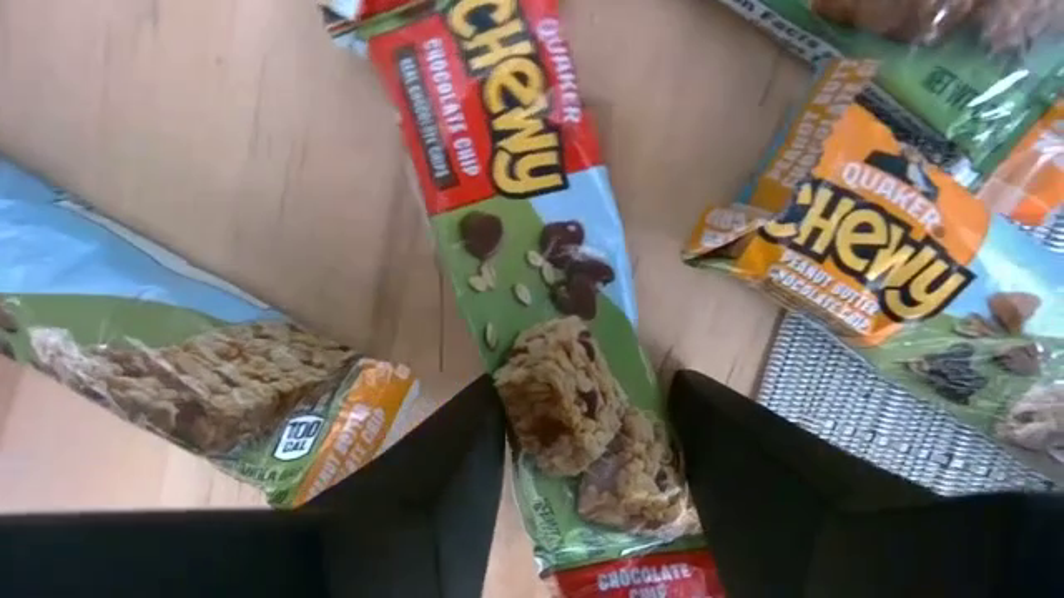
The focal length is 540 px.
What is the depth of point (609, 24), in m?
0.095
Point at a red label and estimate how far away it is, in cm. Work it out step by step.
Position in the image: (477, 73)
Edges: (403, 126), (574, 76)
Apparent size = √((574 − 403)² + (126 − 76)²) = 178 px
Actual size ≈ 2.9 cm
Distance from the camera = focal length × actual size ÷ apparent size = 540 × 2.9 ÷ 178 = 8.8 cm
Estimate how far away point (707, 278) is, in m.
0.101
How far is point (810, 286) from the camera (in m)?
0.088
